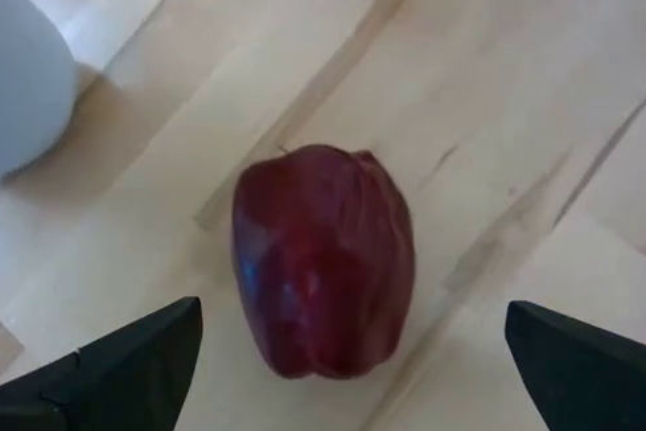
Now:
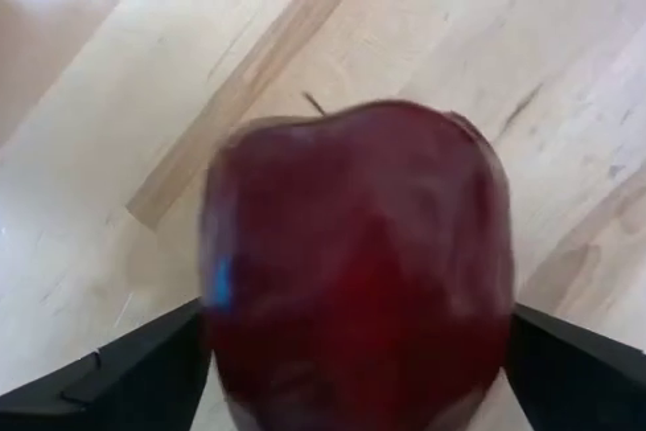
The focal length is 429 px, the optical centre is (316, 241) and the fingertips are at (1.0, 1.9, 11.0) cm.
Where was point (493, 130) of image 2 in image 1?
[430, 167]
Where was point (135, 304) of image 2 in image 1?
[195, 282]
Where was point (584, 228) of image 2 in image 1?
[493, 228]
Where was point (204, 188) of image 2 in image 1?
[233, 201]
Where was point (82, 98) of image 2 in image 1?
[169, 150]
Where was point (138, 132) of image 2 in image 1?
[203, 172]
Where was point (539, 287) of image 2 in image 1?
[465, 266]
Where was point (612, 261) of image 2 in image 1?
[512, 249]
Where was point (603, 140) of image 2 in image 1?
[503, 172]
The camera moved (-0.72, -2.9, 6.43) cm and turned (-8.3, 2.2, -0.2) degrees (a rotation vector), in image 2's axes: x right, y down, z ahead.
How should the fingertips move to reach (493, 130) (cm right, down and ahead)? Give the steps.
In image 1: (430, 167)
Lens distortion: small
With the camera's turn undone = (430, 167) rotated by (8.3, -2.2, 0.2) degrees = (417, 102)
Disparity in x = 417 - 493 = -76 px
Pixels from centre = 417 - 316 = 101 px
Depth = (focal length * move right - pixels from centre * move ahead) / disparity = (429 * (-0.72) - 101 * 6.43) / (-76) = (-308.88 - 649.43) / (-76) = -958.31 / (-76) = 12.6 cm
Right of the camera = (x - centre x) * depth / focal length = (493 - 316) * 12.6 / 429 = 5.2 cm
Down from the camera = (y - centre y) * depth / focal length = (130 - 241) * 12.6 / 429 = -3.3 cm
From the fingertips = (right, down, depth) - fingertips = (5.2, -3.3, 12.6) - (1.0, 1.9, 11.0) = (4.2, -5.2, 1.6) cm
Would the fingertips close on that exact spot? no
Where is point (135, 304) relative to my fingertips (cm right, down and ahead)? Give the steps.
In image 1: (195, 282)
Lens distortion: small
With the camera's turn undone = (195, 282) rotated by (8.3, -2.2, 0.2) degrees = (177, 219)
Disparity in y = 219 - 304 = -85 px
Pixels from centre = 219 - 241 = -22 px
Depth = (focal length * move down - pixels from centre * move ahead) / disparity = (429 * (-2.9) - (-22) * 6.43) / (-85) = (-1244.1 - (-141.46)) / (-85) = -1102.64 / (-85) = 13.0 cm
Right of the camera = (x - centre x) * depth / focal length = (135 - 316) * 13.0 / 429 = -5.5 cm
Down from the camera = (y - centre y) * depth / focal length = (304 - 241) * 13.0 / 429 = 1.9 cm
From the fingertips = (right, down, depth) - fingertips = (-5.5, 1.9, 13.0) - (1.0, 1.9, 11.0) = (-6.5, 0.0, 2.0) cm
Would the fingertips close on that exact spot? no
